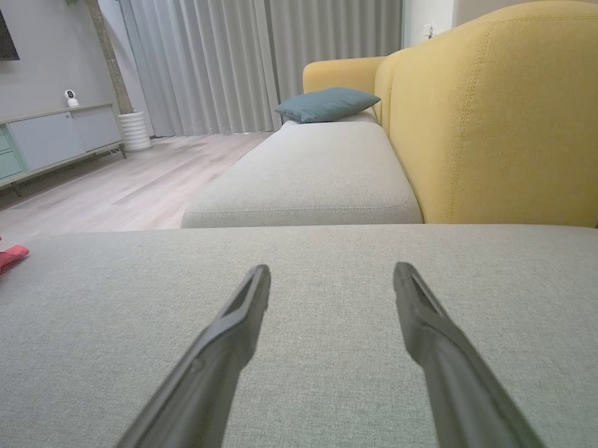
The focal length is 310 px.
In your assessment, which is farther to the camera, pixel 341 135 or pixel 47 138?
pixel 47 138

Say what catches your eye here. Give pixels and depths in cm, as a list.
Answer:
- low cabinet (9, 145): 210.2 cm

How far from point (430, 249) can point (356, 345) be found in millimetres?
190

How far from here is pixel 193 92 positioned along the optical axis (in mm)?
3897

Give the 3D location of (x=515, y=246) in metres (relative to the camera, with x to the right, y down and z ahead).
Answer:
(0.282, 0.029, 0.372)

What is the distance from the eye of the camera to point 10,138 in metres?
2.110

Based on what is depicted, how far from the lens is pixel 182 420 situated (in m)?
0.057

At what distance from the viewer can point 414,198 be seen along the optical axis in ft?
2.303

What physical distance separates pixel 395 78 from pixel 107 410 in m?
1.526

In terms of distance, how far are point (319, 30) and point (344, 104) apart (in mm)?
2207

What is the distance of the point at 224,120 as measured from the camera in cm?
395.9

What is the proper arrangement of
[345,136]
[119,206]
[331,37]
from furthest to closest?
[331,37] → [119,206] → [345,136]

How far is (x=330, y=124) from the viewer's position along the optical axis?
157.7 cm

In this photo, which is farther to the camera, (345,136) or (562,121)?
(345,136)

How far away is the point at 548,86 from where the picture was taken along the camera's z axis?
1.456 ft

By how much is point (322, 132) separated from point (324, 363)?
47.06 inches

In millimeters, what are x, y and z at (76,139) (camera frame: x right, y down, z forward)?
(-1755, -665, 2605)

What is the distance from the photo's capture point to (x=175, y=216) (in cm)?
164.0
